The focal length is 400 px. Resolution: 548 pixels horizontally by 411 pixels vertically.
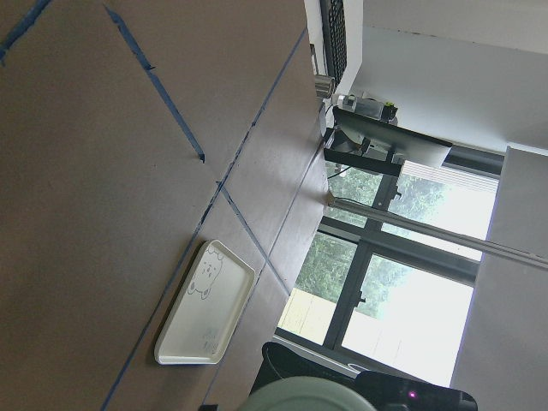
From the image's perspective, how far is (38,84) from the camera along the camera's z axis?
1.089 feet

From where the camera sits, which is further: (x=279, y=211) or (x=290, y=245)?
(x=290, y=245)

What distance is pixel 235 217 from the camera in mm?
775

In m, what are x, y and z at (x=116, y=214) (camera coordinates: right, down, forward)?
(-0.185, 0.008, 0.465)

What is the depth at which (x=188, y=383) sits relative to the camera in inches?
31.47

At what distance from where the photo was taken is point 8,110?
1.035ft

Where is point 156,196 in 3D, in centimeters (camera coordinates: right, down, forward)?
(-15.6, -1.5, 52.6)

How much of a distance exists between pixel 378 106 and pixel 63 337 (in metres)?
1.363

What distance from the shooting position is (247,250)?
0.889 metres

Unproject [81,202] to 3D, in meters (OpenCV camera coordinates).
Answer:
(-0.199, -0.006, 0.412)

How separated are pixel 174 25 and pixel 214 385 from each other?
0.796 m

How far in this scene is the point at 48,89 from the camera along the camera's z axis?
0.342 m

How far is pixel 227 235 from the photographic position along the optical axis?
2.522 ft

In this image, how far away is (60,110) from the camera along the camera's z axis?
35.9 cm

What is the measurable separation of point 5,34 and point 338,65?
1.245 meters

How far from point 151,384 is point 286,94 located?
23.85 inches

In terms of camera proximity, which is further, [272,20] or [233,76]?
[272,20]

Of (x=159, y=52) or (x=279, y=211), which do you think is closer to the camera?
(x=159, y=52)

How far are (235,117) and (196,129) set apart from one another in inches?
4.35

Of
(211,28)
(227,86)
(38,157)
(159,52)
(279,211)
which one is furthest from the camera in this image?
(279,211)

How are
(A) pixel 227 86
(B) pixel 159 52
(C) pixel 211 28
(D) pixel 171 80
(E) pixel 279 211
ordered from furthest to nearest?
(E) pixel 279 211
(A) pixel 227 86
(C) pixel 211 28
(D) pixel 171 80
(B) pixel 159 52

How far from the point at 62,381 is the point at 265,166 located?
528 mm

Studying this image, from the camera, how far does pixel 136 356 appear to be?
594mm
